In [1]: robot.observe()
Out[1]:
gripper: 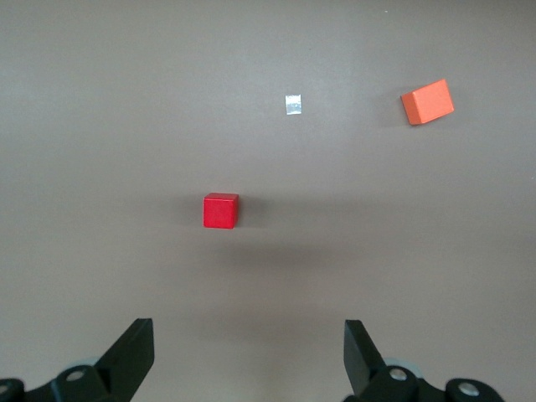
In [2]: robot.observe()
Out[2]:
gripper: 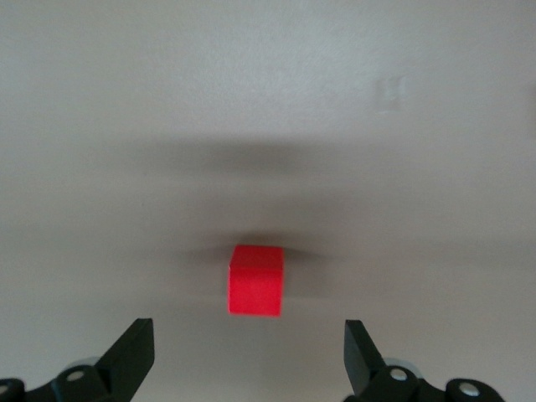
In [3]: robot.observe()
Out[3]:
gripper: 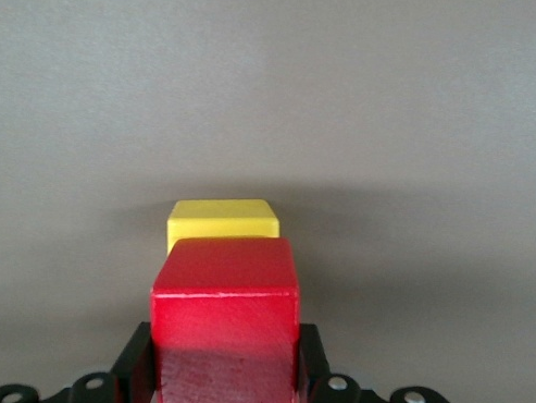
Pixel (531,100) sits 24.3 cm from the camera.
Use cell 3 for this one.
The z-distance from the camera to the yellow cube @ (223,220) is 19.1 cm.
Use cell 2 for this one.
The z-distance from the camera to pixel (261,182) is 31.2 cm.
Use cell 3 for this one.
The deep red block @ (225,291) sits 14.3 cm from the camera.
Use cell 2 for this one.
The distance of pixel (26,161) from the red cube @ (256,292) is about 25.2 cm.
